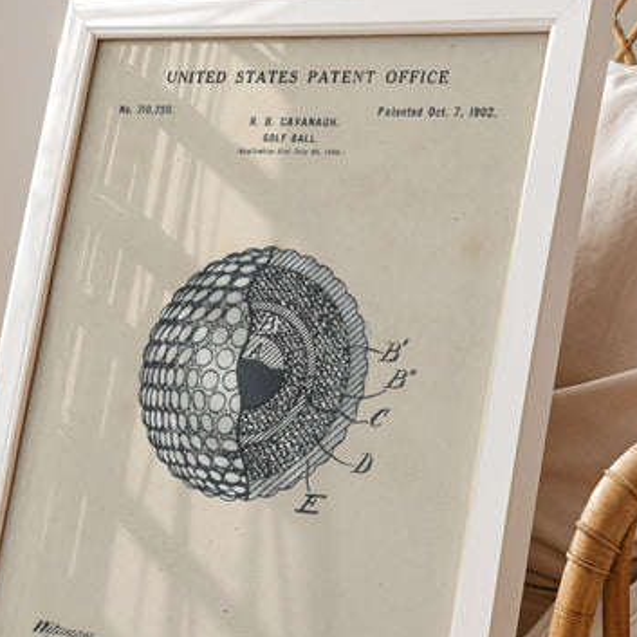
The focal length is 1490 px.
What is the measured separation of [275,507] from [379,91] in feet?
0.93

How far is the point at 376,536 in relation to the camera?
0.91 m

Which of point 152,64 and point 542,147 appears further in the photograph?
point 152,64

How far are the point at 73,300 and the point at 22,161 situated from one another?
0.90 metres

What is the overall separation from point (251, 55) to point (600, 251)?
282 mm

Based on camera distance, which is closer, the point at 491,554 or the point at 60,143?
the point at 491,554

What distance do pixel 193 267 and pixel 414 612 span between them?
0.93 ft

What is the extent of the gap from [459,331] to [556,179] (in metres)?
0.11

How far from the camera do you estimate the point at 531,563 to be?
41.3 inches

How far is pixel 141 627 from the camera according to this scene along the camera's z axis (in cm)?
97

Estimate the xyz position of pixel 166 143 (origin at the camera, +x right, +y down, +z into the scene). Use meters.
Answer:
(-0.11, -0.12, 1.05)

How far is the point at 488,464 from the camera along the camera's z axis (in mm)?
876

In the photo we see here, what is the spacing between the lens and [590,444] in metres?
1.03

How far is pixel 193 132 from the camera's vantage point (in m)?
1.04

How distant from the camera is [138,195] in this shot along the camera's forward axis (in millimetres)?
1051

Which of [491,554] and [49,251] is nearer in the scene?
[491,554]

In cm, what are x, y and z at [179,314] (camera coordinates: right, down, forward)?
(-9, 0, 101)

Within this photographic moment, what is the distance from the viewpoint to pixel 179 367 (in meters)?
1.00

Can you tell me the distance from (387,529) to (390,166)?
0.23 meters

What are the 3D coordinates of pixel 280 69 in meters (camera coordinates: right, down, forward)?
(-0.03, -0.17, 1.04)

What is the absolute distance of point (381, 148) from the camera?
0.98m
